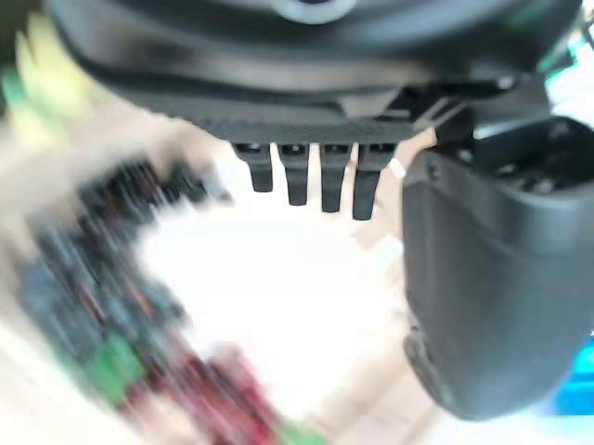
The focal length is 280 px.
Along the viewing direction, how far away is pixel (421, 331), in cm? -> 9.4 cm.
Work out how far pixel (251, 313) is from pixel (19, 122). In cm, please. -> 23.1 cm.
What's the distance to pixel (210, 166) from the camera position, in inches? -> 11.8 in.
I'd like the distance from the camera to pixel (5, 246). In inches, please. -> 8.5 in.
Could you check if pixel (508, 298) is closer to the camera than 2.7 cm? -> No.
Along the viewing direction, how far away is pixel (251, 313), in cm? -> 30.2 cm.
